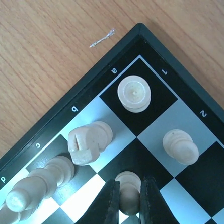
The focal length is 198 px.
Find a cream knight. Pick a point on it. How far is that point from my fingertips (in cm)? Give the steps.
Where the fingertips would meet: pixel (131, 190), depth ≈ 9.5 cm
Cream knight: pixel (88, 143), depth ≈ 7.8 cm
Ahead = object depth − fingertip depth = 7.8 − 9.5 = -1.7 cm
Right of the fingertips ≈ -1.7 cm
Down from the fingertips ≈ -2.5 cm
Distance = √(ahead² + right² + down²) = √((-1.7)² + (-1.7)² + (-2.5)²) = 3.5 cm
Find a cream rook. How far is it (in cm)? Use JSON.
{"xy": [135, 93], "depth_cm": 8.1}
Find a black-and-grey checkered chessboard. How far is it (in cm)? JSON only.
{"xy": [208, 102], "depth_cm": 10.8}
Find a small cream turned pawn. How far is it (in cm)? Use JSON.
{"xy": [128, 179], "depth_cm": 10.1}
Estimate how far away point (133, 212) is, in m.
0.09
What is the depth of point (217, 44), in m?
0.12
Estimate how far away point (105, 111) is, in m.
0.11
